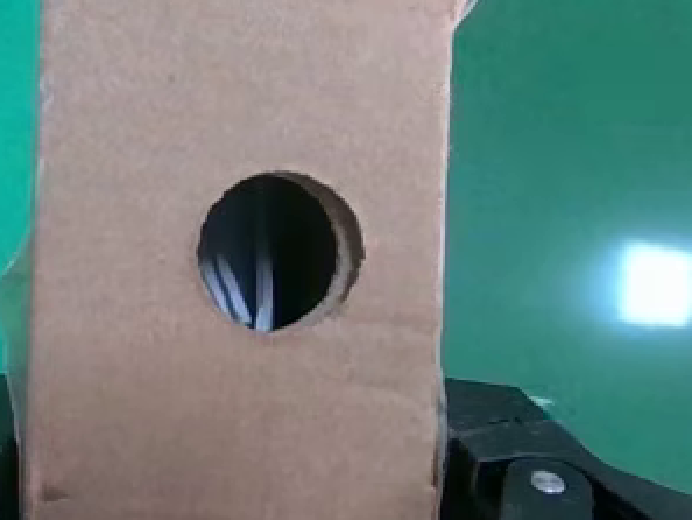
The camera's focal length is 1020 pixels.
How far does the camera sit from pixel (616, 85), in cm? 68.8
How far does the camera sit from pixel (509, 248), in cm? 64.7
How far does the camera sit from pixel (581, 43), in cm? 67.9
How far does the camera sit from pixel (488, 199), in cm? 64.2
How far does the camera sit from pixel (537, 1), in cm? 66.8
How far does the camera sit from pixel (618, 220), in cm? 68.1
